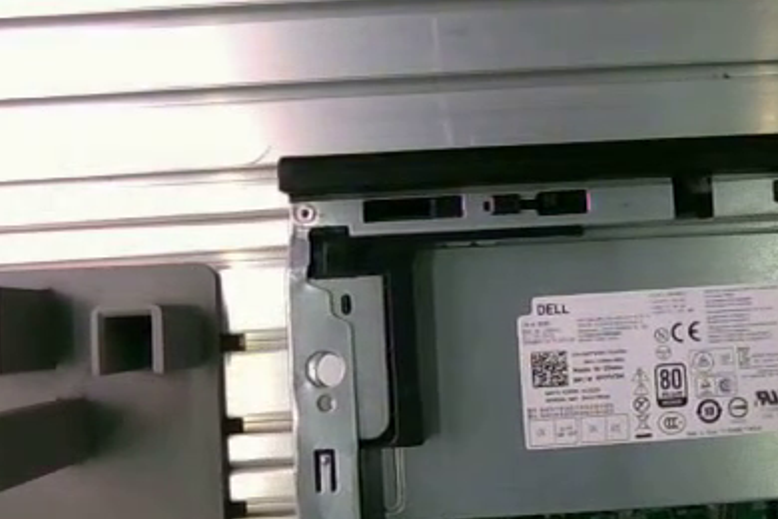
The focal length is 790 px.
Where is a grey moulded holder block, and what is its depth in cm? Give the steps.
Location: (154, 338)
Endpoints: (92, 341), (202, 337)
Span in the image = √((202 − 92)² + (341 − 337)²) = 110 px
Actual span ≈ 4.7 cm
Depth = focal length × actual span / span in the image = 790 × 4.7 / 110 = 33.8 cm
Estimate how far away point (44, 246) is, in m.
0.379
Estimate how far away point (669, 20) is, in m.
0.387
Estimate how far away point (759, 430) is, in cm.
22.3
